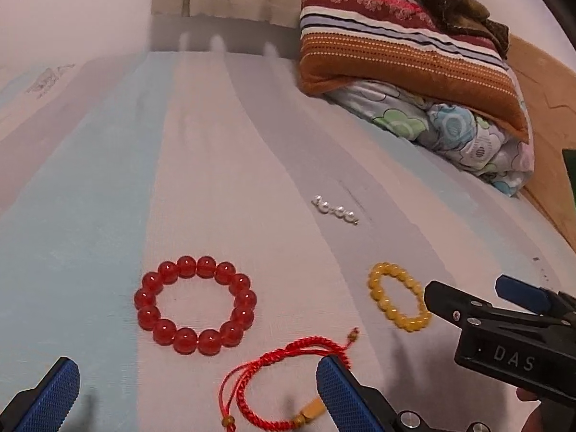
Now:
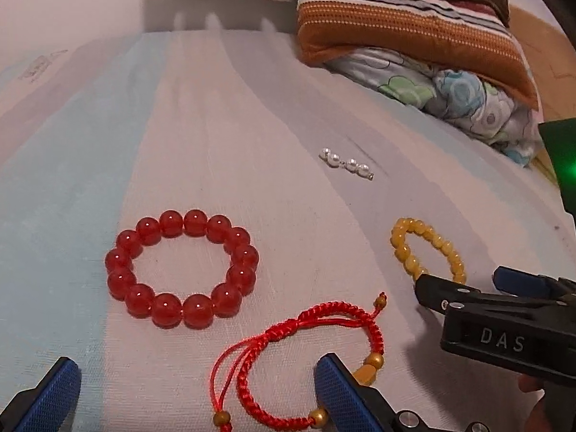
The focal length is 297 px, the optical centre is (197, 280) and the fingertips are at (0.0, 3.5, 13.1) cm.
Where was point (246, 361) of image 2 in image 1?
[244, 379]
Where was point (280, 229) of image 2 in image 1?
[274, 274]
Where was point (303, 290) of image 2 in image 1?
[291, 327]
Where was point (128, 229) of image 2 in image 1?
[152, 271]
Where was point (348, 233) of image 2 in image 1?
[331, 277]
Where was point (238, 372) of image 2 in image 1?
[238, 387]
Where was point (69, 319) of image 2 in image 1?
[104, 344]
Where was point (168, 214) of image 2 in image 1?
[184, 258]
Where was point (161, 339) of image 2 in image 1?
[181, 362]
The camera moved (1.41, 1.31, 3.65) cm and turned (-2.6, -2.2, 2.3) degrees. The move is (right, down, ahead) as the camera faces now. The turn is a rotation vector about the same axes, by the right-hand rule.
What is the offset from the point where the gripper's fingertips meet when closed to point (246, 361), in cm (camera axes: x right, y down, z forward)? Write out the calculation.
Same point in image 1: (244, 379)
Lens distortion: too large to triangulate
Depth by eye ≈ 11.2 cm
Right of the camera ≈ 1.9 cm
Down from the camera ≈ 3.2 cm
Offset = (right, down, depth) - fingertips = (1.9, 3.2, 11.2) - (0.0, 3.5, 13.1) = (1.9, -0.3, -1.9) cm
Between the fingers? yes
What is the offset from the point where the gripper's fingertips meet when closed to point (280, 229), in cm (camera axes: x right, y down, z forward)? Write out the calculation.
Same point in image 1: (274, 274)
Lens distortion: small
Without the rotation = (274, 274) rotated by (2.6, 2.2, -2.3) degrees = (286, 257)
Parallax in y = 257 - 229 = 28 px
Pixels from centre = 257 - 280 = -23 px
Depth = (focal length * move down - pixels from centre * move ahead) / parallax = (297 * 1.31 - (-23) * 3.65) / 28 = (389.07 - (-83.95)) / 28 = 473.02 / 28 = 16.9 cm
Right of the camera ≈ 4.9 cm
Down from the camera ≈ -3.0 cm
Offset = (right, down, depth) - fingertips = (4.9, -3.0, 16.9) - (0.0, 3.5, 13.1) = (4.9, -6.5, 3.8) cm
Between the fingers? no
